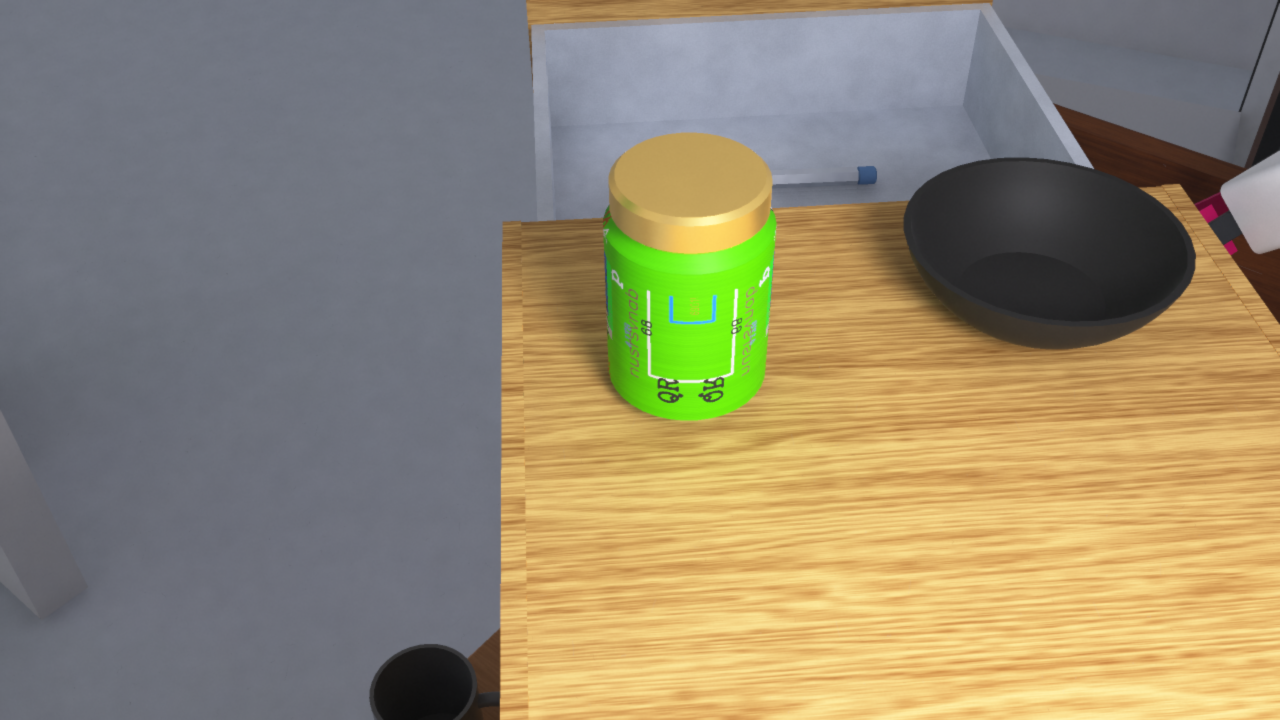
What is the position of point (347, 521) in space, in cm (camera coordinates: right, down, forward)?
(-50.2, 27.7, 214.2)

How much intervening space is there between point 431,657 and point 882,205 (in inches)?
19.46

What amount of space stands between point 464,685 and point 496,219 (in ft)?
6.53

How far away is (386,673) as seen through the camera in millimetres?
870

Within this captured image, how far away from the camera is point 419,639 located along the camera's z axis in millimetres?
1960

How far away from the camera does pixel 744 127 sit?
0.80 metres

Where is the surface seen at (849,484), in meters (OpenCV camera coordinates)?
(0.075, 0.044, 0.445)

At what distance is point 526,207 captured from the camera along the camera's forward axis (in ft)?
9.29

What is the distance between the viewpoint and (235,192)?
2888 millimetres

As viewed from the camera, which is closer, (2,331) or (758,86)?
(758,86)

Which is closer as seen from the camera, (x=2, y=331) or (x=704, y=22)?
(x=704, y=22)

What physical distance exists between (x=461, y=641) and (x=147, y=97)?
76.87 inches

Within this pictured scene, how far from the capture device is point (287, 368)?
243.5cm

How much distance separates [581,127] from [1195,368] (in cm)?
43.3

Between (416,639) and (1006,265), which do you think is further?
(416,639)

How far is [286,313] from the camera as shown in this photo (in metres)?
2.56

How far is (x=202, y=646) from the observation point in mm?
1955
